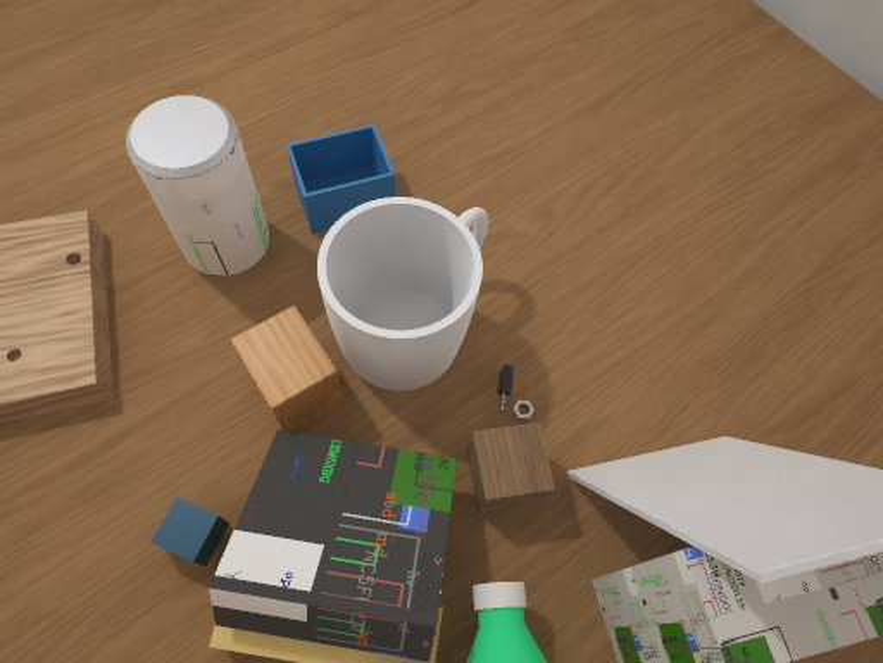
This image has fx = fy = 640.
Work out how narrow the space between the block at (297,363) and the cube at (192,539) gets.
Around 2.5 in

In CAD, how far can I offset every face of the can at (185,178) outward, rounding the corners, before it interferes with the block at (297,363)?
Around 3.0 in

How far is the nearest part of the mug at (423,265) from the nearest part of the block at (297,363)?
Around 0.5 in

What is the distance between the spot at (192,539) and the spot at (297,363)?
Around 4.7 in

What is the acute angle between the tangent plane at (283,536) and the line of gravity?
Around 64 deg

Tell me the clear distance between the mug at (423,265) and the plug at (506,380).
Around 1.4 in

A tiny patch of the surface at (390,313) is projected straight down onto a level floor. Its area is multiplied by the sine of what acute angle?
Around 90 deg

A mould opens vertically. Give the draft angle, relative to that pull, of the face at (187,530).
Around 90 deg

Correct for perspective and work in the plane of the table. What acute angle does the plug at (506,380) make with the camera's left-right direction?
Around 80 deg

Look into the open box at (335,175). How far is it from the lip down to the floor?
Around 1.8 in

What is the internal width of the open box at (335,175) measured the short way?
Around 1.8 in

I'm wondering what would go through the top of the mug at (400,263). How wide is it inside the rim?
Around 3.5 in

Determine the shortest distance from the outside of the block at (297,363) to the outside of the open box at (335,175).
Around 3.7 in

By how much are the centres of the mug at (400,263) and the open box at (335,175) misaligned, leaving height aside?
Around 5.2 in

